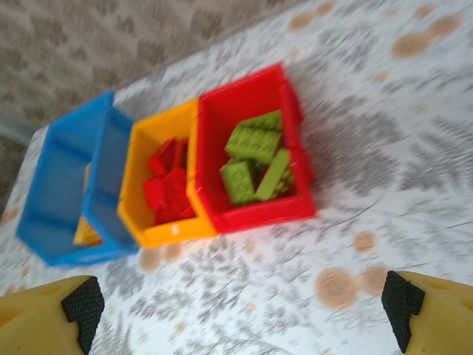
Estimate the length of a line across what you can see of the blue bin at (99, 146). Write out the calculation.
True span ≈ 24.6 cm
Edge pixels: (72, 112), (78, 265)
Span in pixels = √((78 − 72)² + (265 − 112)²) = 153 px
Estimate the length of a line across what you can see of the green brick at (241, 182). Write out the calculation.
True span ≈ 3.5 cm
Edge pixels: (225, 186), (252, 180)
Span in pixels = √((252 − 225)² + (186 − 180)²) = 28 px
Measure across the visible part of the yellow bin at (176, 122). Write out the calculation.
True span ≈ 18.2 cm
Edge pixels: (152, 116), (170, 242)
Span in pixels = √((170 − 152)² + (242 − 116)²) = 127 px
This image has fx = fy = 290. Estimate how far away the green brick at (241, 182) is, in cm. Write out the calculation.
Distance from the camera = focal length × true span / span in pixels = 290 × 3.5 / 28 = 36.2 cm
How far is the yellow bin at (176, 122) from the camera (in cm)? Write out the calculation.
Distance from the camera = focal length × true span / span in pixels = 290 × 18.2 / 127 = 41.6 cm
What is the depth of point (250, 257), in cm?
34.4
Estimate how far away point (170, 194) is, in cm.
38.2
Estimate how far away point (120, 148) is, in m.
0.43
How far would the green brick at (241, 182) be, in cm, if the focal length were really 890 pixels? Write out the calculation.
Distance from the camera = focal length × true span / span in pixels = 890 × 3.5 / 28 = 111.2 cm
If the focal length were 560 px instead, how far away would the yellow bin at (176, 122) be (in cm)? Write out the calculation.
Distance from the camera = focal length × true span / span in pixels = 560 × 18.2 / 127 = 80.3 cm
